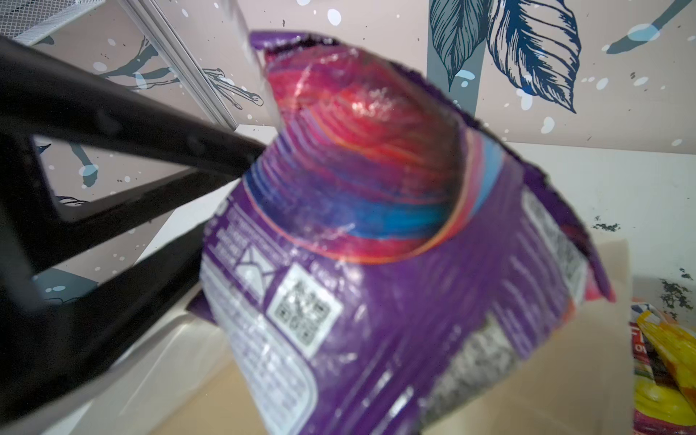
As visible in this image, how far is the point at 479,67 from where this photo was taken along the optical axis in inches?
15.17

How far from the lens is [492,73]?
384mm

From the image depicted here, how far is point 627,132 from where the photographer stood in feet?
1.23

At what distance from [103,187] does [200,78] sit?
0.32 metres

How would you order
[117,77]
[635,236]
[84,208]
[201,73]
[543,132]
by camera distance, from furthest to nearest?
[201,73] → [117,77] → [543,132] → [635,236] → [84,208]

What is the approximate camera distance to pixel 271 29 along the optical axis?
458 millimetres

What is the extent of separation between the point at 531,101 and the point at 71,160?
32.22 inches

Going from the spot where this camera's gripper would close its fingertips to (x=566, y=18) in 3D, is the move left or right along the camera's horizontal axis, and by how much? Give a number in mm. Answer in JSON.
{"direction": "right", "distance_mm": 278}

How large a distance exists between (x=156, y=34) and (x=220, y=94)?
0.511 ft

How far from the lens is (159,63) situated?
0.55 m

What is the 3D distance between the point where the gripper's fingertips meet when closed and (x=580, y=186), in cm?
45.0

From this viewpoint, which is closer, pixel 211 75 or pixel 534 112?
pixel 534 112

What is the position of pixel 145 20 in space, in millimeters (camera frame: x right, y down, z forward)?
(-416, -373, 503)

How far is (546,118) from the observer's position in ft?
1.32

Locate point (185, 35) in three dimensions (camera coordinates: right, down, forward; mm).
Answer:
(-356, -367, 536)

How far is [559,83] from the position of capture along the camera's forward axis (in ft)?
1.19

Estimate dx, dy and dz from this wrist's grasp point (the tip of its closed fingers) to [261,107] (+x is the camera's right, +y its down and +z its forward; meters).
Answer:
(-0.218, -0.305, 0.532)

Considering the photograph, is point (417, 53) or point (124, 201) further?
point (417, 53)

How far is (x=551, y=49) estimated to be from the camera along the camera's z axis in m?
0.34

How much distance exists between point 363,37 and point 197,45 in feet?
1.29

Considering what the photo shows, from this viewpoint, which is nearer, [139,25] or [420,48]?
[420,48]

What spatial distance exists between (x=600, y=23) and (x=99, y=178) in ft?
2.79

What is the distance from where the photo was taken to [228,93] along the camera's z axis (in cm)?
62.7

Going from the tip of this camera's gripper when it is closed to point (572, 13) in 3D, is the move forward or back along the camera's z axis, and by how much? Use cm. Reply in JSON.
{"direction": "forward", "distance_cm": 20.9}

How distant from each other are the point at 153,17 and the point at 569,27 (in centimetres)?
73.1

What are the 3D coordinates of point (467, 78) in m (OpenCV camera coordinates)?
(0.197, -0.209, 0.402)

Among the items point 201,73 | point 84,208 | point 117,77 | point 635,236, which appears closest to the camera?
point 84,208
